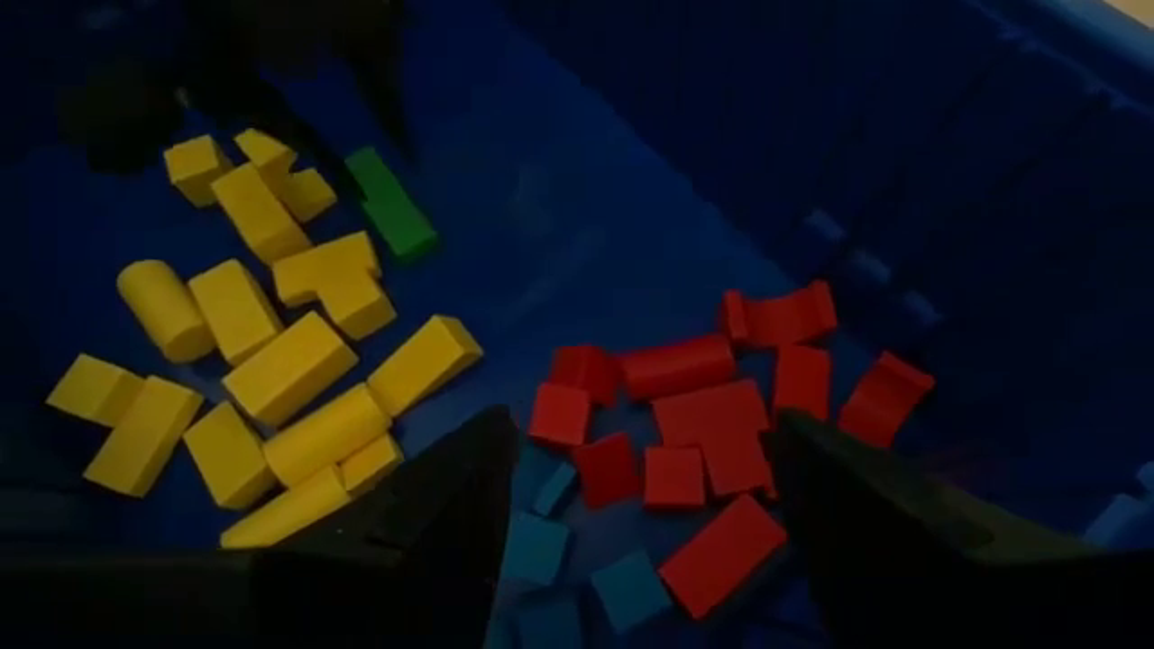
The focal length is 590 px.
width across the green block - 3 centimeters
